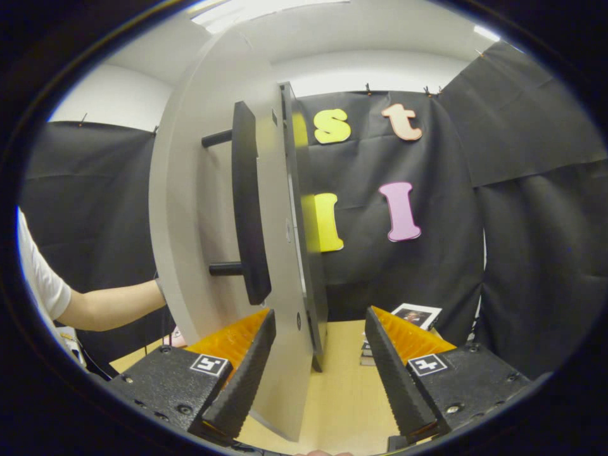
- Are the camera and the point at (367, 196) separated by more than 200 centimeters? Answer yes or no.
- no
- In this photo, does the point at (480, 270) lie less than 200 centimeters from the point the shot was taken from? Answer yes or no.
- yes
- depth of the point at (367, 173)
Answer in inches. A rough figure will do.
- 36 inches
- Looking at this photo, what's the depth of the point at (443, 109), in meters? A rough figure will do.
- 0.76 meters
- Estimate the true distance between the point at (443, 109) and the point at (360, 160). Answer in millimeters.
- 668 millimeters
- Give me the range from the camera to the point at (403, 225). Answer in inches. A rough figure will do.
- 33 inches
